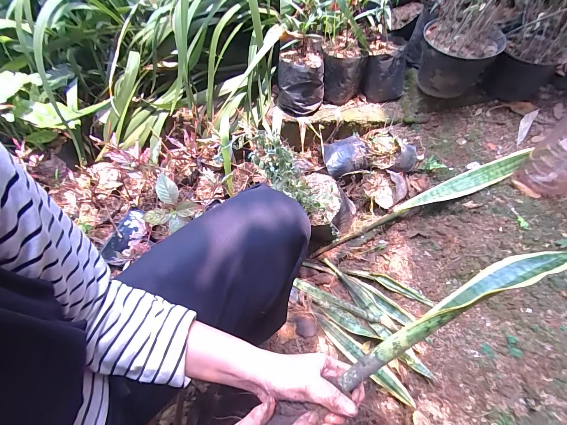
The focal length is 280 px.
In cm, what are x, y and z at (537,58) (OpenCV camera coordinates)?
(60.4, -36.6, 66.5)

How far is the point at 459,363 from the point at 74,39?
4.308ft

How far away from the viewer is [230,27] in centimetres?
72.9

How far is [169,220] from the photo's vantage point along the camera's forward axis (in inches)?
17.65

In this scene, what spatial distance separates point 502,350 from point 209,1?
1.000 meters

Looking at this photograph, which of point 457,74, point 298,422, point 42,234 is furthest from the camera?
point 457,74

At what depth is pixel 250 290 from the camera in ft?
1.100

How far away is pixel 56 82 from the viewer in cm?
79.4

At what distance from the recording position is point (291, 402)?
29.1 cm

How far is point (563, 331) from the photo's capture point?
512 mm

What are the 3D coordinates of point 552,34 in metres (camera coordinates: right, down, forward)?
(0.620, -0.412, 0.646)

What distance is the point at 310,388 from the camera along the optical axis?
284 mm

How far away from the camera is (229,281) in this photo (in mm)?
329

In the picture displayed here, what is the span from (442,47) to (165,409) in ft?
3.484

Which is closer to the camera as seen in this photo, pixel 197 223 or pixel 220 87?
pixel 197 223

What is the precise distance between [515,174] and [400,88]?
408 mm

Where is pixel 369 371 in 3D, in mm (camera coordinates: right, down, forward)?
(93, 172, 302)

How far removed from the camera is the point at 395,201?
68.8cm

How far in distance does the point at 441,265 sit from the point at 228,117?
668 mm

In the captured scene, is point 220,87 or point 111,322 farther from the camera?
point 220,87

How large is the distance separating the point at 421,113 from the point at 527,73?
241 millimetres

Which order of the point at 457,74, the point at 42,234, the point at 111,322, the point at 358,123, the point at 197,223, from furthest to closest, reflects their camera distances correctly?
the point at 358,123 > the point at 457,74 > the point at 197,223 > the point at 111,322 > the point at 42,234

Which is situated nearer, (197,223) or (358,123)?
(197,223)
